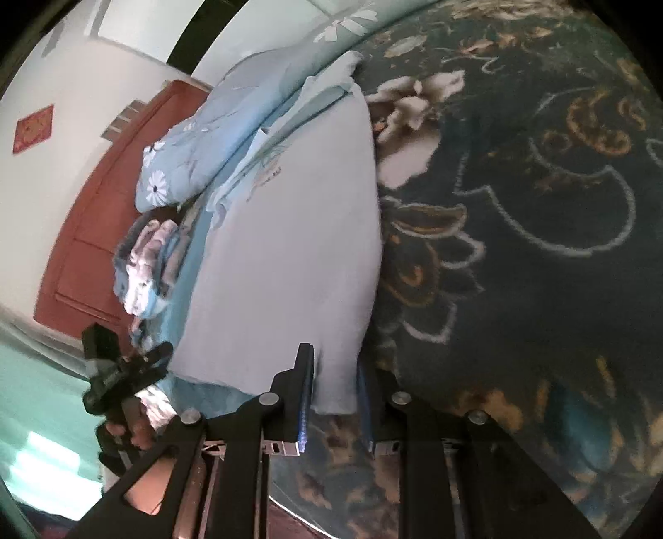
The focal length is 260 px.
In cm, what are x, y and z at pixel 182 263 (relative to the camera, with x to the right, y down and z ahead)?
(-39.8, -5.4, 60.2)

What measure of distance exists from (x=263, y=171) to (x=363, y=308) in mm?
298

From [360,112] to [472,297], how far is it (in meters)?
0.204

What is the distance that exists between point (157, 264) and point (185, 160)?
1.804 feet

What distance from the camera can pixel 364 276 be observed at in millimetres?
131

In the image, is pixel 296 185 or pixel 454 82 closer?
pixel 454 82

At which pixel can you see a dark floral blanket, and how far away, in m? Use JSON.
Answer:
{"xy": [539, 207], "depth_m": 0.077}

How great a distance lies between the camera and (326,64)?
1.348ft

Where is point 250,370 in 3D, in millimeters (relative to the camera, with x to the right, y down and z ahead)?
(-61, 67, 183)

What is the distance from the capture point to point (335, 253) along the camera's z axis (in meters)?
0.157

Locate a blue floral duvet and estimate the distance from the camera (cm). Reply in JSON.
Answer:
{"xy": [199, 149], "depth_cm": 83.1}

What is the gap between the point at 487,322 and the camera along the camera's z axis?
8.4cm

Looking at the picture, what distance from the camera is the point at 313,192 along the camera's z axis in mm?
206

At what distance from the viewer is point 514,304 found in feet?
0.255

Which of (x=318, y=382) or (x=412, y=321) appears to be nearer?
(x=412, y=321)

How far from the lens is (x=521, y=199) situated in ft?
0.274

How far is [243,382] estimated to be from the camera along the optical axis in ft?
0.610

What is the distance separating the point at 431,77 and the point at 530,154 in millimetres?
135

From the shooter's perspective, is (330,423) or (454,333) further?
(330,423)
